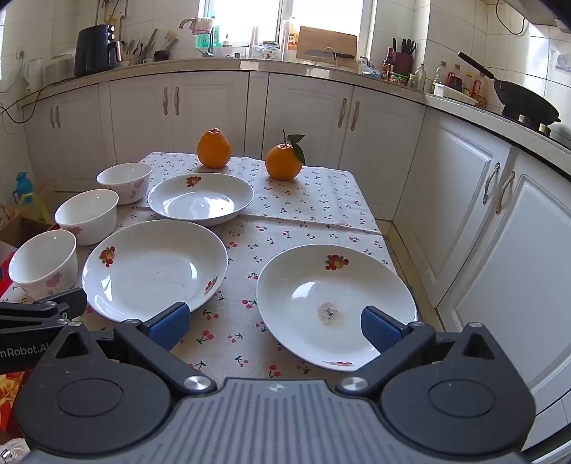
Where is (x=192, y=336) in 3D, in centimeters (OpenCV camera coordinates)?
(-8.5, 9.1, 24.7)

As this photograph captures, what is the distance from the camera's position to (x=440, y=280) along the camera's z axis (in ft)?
2.90

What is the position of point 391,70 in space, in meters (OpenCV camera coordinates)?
(0.664, -1.018, 1.202)

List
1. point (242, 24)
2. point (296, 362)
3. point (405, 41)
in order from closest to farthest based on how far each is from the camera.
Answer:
point (296, 362)
point (405, 41)
point (242, 24)

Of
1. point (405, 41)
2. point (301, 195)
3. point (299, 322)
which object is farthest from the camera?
point (405, 41)

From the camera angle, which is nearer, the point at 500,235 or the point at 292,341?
the point at 292,341

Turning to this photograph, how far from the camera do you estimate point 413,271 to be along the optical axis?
1115mm

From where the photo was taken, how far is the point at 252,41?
47.57 inches

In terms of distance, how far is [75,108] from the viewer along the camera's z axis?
1.03m

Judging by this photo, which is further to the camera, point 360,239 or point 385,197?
point 385,197

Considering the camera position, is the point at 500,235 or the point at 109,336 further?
the point at 500,235

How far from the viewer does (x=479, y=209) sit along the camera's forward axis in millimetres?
670

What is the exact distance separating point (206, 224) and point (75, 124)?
1452mm

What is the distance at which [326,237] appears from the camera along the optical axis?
1.386 feet

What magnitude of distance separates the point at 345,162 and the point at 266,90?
50.9cm

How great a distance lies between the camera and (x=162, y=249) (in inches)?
13.41

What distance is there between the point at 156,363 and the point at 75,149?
175.1 cm

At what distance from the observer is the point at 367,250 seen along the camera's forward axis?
0.41 m

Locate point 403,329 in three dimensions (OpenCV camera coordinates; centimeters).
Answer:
(4.7, 3.2, 8.9)

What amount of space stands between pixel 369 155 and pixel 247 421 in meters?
1.32

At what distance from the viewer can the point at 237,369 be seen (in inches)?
8.96

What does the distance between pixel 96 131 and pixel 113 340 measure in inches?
62.14

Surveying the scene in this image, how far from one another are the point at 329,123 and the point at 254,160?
63.7cm
